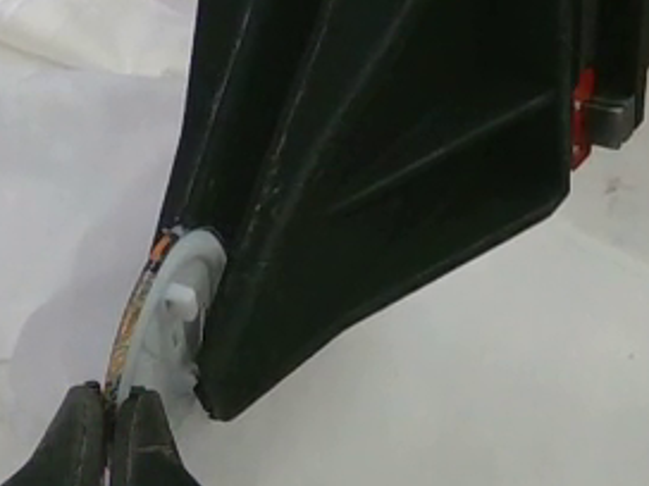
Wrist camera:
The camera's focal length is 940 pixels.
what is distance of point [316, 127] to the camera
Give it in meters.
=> 0.150 m
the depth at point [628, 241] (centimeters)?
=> 52.1 cm
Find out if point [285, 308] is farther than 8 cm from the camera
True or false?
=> True
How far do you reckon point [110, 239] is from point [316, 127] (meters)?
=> 0.294 m
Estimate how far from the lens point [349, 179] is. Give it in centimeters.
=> 16.0 cm
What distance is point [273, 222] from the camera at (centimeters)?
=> 15.1 cm
